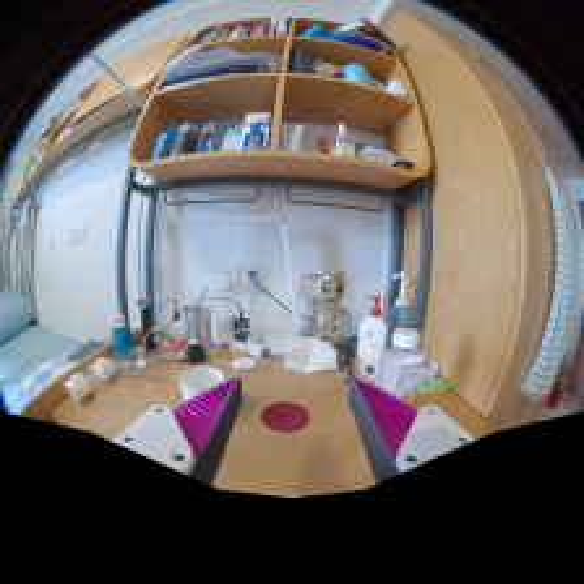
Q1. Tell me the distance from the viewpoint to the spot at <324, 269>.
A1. ~73.4 centimeters

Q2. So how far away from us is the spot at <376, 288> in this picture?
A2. ~75.5 centimeters

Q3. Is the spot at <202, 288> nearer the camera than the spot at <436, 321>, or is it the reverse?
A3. The spot at <436, 321>

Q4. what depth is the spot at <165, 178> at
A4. ~51.9 centimeters

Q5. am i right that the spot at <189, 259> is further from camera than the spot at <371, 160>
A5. Yep

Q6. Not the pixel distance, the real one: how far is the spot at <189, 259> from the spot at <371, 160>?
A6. ~62.0 centimeters

